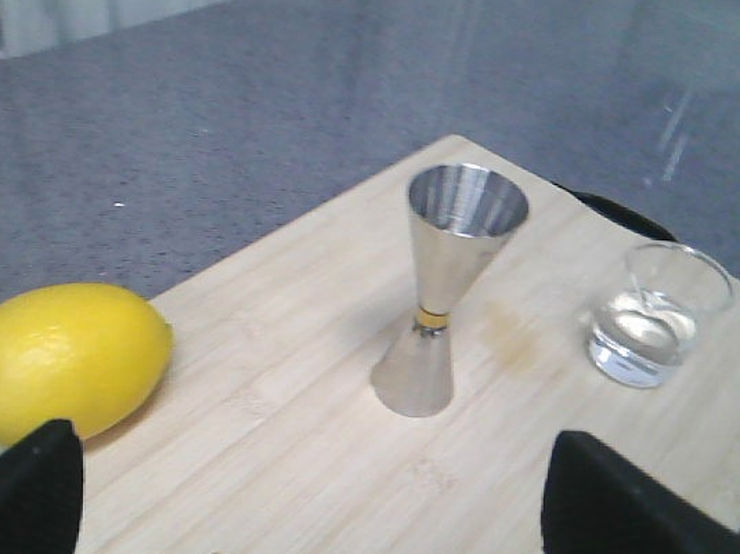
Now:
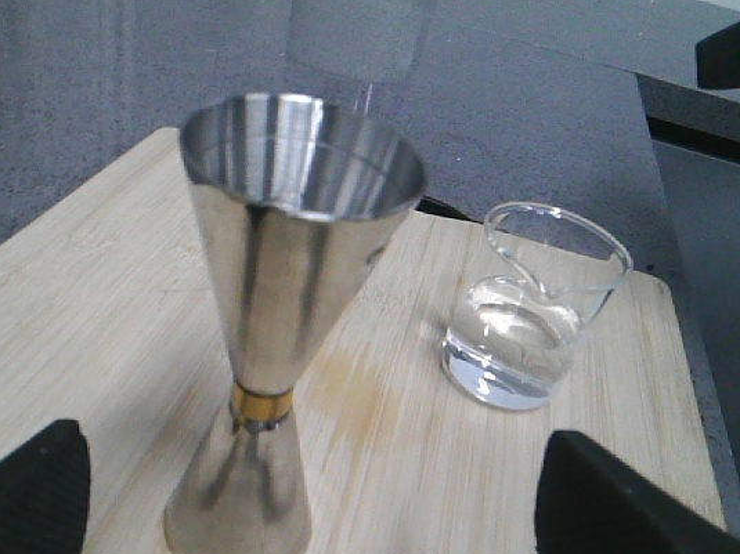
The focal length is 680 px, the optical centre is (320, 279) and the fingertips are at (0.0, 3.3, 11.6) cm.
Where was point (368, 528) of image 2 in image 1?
[486, 411]
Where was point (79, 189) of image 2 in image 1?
[382, 173]
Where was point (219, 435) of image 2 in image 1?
[406, 331]
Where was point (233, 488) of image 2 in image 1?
[407, 359]
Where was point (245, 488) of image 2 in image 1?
[413, 361]
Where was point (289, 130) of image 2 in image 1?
[464, 180]
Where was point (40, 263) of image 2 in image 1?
[347, 216]
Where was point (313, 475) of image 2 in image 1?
[462, 375]
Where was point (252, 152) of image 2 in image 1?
[441, 189]
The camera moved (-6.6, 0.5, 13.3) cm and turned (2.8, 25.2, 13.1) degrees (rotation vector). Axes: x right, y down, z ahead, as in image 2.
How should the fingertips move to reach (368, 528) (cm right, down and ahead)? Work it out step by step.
Match in image 1: (486, 411)
Lens distortion: small
With the camera's turn undone = (486, 411) rotated by (-2.8, -25.2, -13.1) degrees = (214, 437)
Parallax in x = 214 - 368 = -154 px
Pixels from centre = 214 - 320 = -106 px
Depth = (focal length * move right - pixels from centre * move ahead) / parallax = (680 * (-6.6) - (-106) * 13.3) / (-154) = (-4488 - (-1409.8)) / (-154) = -3078.2 / (-154) = 20.0 cm
Right of the camera = (x - centre x) * depth / focal length = (368 - 320) * 20.0 / 680 = 1.4 cm
Down from the camera = (y - centre y) * depth / focal length = (528 - 279) * 20.0 / 680 = 7.3 cm
From the fingertips = (right, down, depth) - fingertips = (1.4, 7.3, 20.0) - (0.0, 3.3, 11.6) = (1.4, 4.0, 8.4) cm
If I closed now, would that point be between the fingertips? no
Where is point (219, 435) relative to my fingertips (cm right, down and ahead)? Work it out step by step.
Match in image 1: (406, 331)
Lens distortion: small
With the camera's turn undone = (406, 331) rotated by (-2.8, -25.2, -13.1) degrees = (116, 381)
Parallax in x = 116 - 219 = -103 px
Pixels from centre = 116 - 320 = -204 px
Depth = (focal length * move right - pixels from centre * move ahead) / parallax = (680 * (-6.6) - (-204) * 13.3) / (-103) = (-4488 - (-2713.2)) / (-103) = -1774.8 / (-103) = 17.2 cm
Right of the camera = (x - centre x) * depth / focal length = (219 - 320) * 17.2 / 680 = -2.6 cm
Down from the camera = (y - centre y) * depth / focal length = (435 - 279) * 17.2 / 680 = 3.9 cm
From the fingertips = (right, down, depth) - fingertips = (-2.6, 3.9, 17.2) - (0.0, 3.3, 11.6) = (-2.6, 0.6, 5.6) cm
If I closed now, would that point be between the fingertips? no
